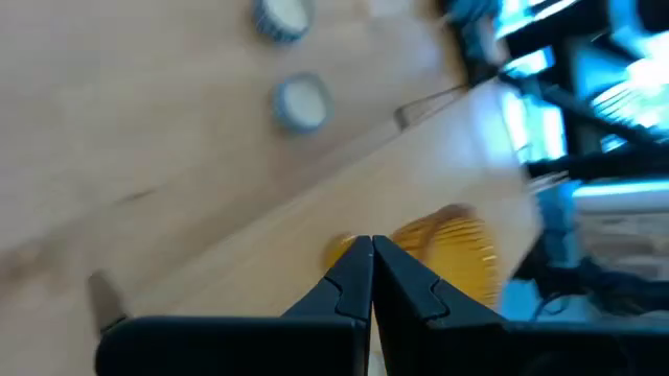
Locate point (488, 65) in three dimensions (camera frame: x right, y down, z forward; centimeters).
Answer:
(26.1, -21.8, 58.1)

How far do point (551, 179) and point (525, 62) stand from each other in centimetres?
47.1

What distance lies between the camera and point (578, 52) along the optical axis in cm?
79.7

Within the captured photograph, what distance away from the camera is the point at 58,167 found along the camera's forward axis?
25.6 centimetres

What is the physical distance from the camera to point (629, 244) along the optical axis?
2811 mm

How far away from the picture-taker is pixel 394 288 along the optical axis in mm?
75

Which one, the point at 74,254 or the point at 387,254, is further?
the point at 74,254

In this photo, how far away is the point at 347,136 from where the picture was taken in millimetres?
432

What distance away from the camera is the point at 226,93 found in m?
0.340

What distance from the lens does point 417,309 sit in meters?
0.061

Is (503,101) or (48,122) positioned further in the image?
(503,101)

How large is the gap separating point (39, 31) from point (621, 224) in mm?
3736

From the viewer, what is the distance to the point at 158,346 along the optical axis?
3.5 centimetres

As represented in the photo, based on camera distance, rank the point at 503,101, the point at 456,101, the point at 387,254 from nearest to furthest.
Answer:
the point at 387,254 < the point at 456,101 < the point at 503,101

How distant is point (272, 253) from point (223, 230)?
14.7cm

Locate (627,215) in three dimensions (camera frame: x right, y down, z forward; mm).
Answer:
(2454, 205, 2831)

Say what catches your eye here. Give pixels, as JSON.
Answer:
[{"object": "amber holder", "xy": [451, 251]}]

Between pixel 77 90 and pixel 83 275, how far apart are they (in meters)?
0.146
